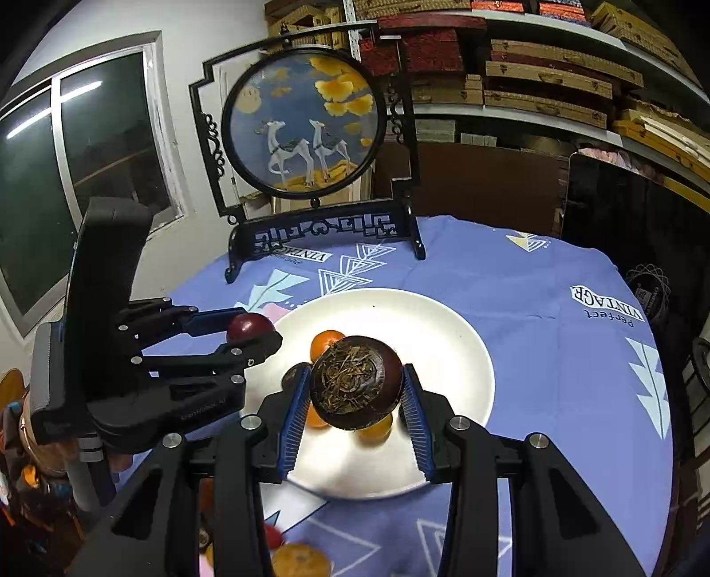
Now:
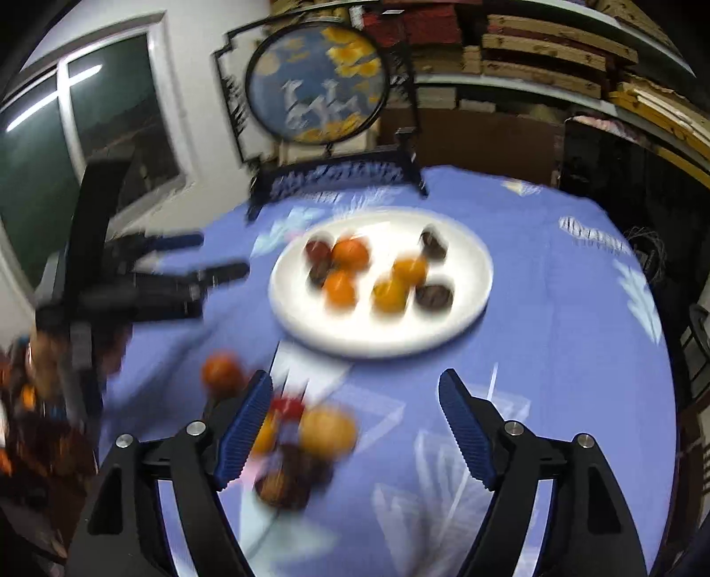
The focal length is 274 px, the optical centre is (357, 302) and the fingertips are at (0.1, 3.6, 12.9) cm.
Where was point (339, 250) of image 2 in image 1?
[317, 348]
